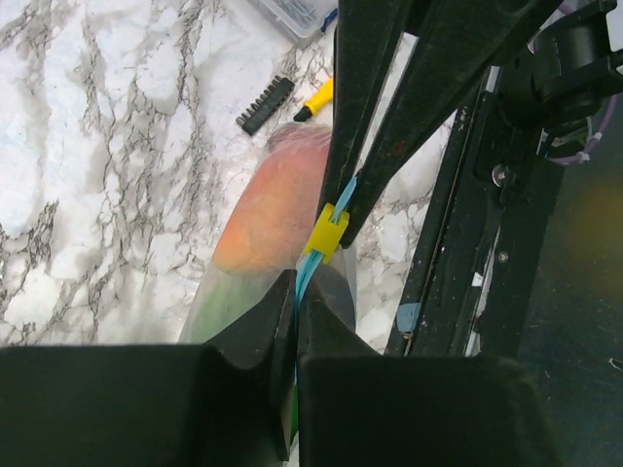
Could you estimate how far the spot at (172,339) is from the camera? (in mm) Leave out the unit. 389
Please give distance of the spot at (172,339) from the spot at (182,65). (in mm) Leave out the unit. 294
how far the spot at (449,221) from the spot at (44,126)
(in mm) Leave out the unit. 451
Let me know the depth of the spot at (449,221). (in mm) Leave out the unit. 446
